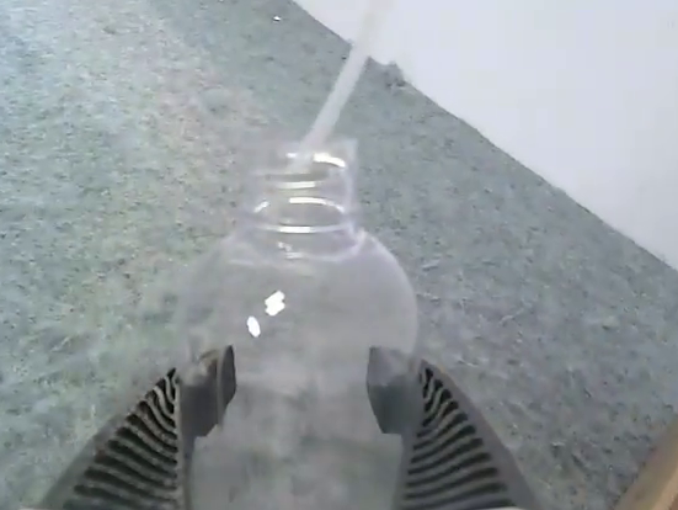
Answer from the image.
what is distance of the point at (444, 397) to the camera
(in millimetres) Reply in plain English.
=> In this image, the depth of the point at (444, 397) is roughly 108 mm.
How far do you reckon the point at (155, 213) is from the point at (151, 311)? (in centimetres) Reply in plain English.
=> From the point at (155, 213) to the point at (151, 311) it is 7.4 cm.
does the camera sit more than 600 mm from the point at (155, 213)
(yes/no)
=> no
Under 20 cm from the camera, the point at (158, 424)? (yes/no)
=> yes
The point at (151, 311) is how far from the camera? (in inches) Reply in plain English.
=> The camera is separated from the point at (151, 311) by 11.3 in.
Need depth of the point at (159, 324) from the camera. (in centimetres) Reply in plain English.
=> Seen from the camera, the point at (159, 324) lies at a depth of 28.2 cm.
